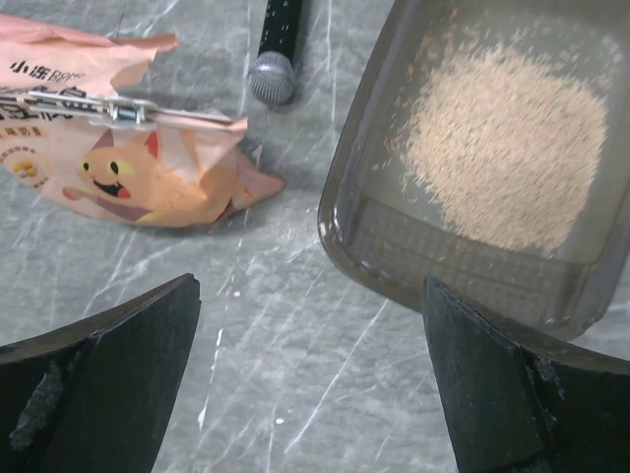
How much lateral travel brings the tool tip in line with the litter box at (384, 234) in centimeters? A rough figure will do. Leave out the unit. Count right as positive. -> 6
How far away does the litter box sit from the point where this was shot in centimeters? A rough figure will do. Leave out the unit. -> 34
